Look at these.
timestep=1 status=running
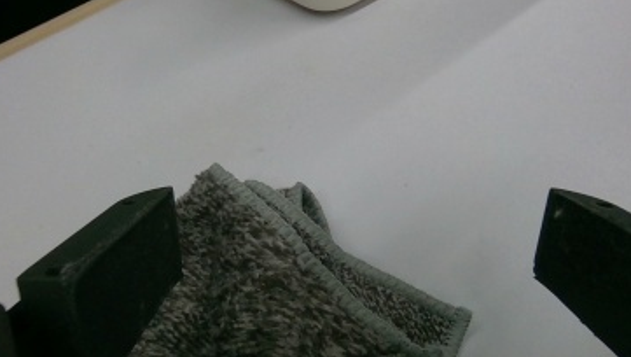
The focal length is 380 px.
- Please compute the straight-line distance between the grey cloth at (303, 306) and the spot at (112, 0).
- ~355 mm
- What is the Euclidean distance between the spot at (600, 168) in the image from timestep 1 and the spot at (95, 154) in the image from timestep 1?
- Around 270 mm.
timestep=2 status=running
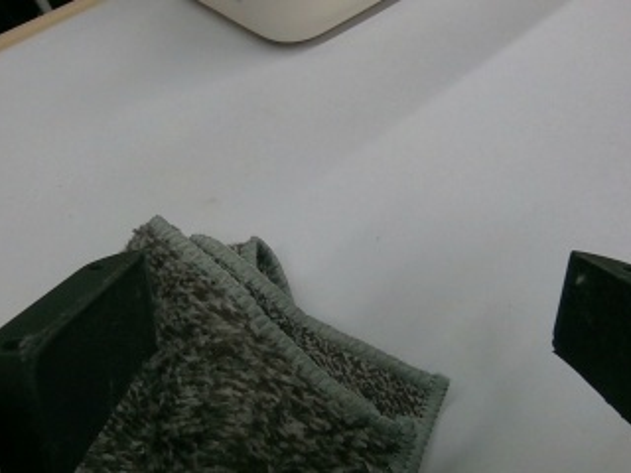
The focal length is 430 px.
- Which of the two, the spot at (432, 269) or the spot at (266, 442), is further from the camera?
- The spot at (432, 269) is the more distant one.
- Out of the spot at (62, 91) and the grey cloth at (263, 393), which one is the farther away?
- The spot at (62, 91), it's more distant.
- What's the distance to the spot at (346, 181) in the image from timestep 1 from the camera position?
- Its depth is about 187 mm.
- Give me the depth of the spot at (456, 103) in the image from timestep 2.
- The camera is 224 mm from the spot at (456, 103) in the image from timestep 2.
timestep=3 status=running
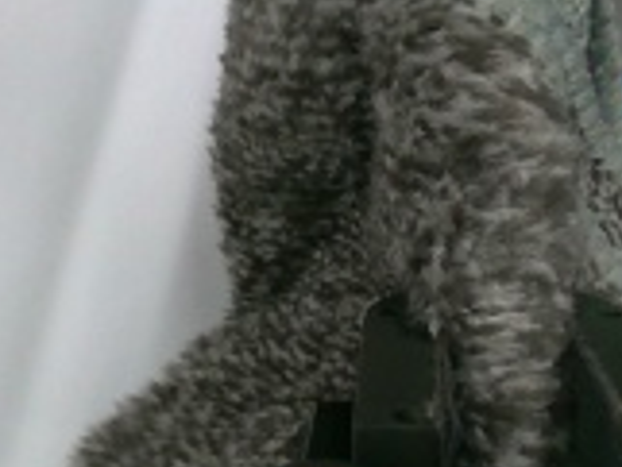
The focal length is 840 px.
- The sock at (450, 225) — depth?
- Maybe 88 mm.
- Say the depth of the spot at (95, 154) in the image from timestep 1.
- I'd estimate 233 mm.
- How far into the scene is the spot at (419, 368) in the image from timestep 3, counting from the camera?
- Somewhere near 83 mm.
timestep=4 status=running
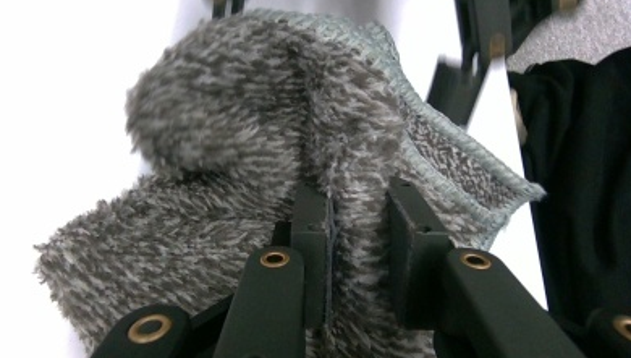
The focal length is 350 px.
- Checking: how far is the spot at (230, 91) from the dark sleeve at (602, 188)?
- Just about 271 mm.
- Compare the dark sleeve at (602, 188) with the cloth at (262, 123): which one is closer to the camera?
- The cloth, by the look of it.
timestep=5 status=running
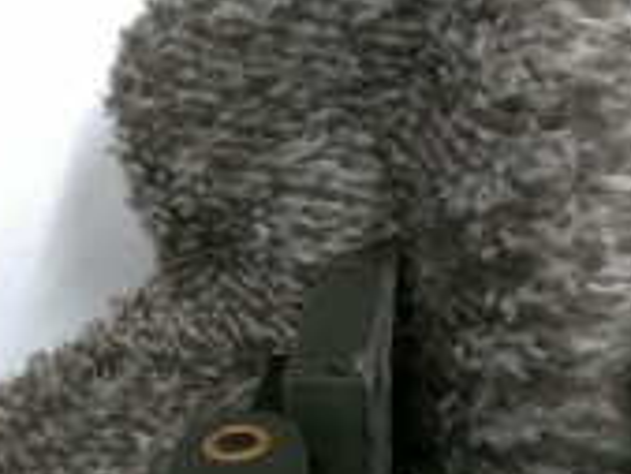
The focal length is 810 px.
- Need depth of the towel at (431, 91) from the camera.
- 84 mm from the camera.
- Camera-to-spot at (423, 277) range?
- Its depth is about 88 mm.
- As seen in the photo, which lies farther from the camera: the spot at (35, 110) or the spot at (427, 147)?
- The spot at (35, 110) lies farther out.
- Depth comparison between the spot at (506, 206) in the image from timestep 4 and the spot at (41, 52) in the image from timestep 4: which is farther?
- The spot at (41, 52) in the image from timestep 4, I'd say.
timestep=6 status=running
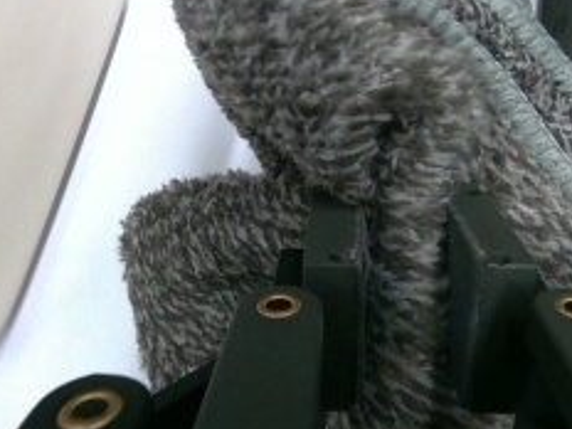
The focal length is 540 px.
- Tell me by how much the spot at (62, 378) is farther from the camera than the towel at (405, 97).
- Looks like 186 mm.
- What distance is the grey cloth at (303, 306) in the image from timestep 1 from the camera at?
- Maybe 121 mm.
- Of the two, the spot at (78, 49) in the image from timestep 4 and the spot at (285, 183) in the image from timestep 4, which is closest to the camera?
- The spot at (285, 183) in the image from timestep 4, I think.
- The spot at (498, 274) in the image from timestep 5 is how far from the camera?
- It's roughly 79 mm from the lens.
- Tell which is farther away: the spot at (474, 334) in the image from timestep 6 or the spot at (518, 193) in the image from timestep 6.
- Looks like the spot at (518, 193) in the image from timestep 6.
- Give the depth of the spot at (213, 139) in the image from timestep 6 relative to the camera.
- I'd estimate 302 mm.
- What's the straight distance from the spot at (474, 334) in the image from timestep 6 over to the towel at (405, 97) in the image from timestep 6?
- ~40 mm
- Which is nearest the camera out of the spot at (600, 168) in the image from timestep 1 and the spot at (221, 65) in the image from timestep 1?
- The spot at (600, 168) in the image from timestep 1, I think.
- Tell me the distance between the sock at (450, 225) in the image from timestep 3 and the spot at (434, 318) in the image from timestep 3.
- roughly 10 mm
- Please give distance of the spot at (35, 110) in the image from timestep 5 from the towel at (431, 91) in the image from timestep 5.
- About 101 mm, straight-line.
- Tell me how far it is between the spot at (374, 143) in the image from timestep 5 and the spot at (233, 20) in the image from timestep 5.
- Roughly 20 mm in a straight line.
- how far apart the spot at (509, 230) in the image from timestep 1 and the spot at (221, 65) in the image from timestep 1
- Approximately 207 mm.
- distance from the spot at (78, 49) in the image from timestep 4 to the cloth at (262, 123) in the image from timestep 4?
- Approximately 128 mm.
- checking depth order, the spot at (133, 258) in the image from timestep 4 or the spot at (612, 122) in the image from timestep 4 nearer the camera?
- The spot at (133, 258) in the image from timestep 4, it seems.
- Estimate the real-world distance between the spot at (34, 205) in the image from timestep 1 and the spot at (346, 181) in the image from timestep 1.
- Close to 178 mm.
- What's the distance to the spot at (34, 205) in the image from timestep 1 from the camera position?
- It's about 217 mm away.
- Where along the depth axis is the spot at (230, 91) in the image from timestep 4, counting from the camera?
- Depth: 95 mm.
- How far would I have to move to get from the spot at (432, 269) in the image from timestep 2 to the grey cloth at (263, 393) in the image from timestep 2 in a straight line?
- Roughly 84 mm in a straight line.
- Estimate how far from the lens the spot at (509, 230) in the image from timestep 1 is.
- I'd say 158 mm.
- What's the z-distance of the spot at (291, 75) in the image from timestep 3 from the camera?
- Roughly 100 mm from the viewpoint.
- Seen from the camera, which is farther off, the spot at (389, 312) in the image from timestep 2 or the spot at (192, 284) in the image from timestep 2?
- The spot at (389, 312) in the image from timestep 2 is the farther one.
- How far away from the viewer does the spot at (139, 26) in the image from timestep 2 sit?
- The spot at (139, 26) in the image from timestep 2 sits about 318 mm away.
